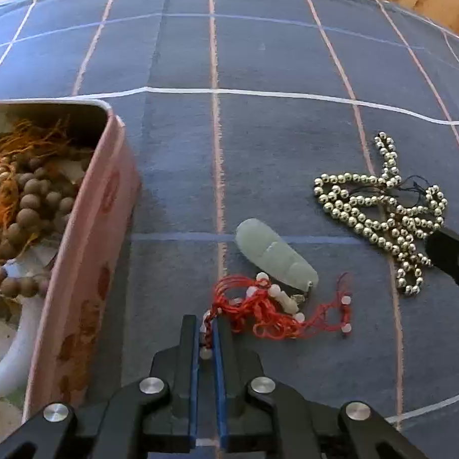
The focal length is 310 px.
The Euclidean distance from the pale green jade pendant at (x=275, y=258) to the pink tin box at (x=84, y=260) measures 7.9 centimetres.
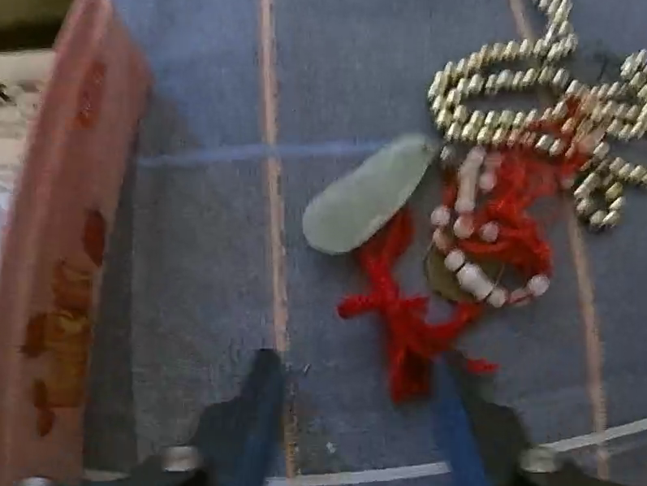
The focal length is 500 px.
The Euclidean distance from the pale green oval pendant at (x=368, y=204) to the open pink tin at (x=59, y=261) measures 8.2 centimetres.
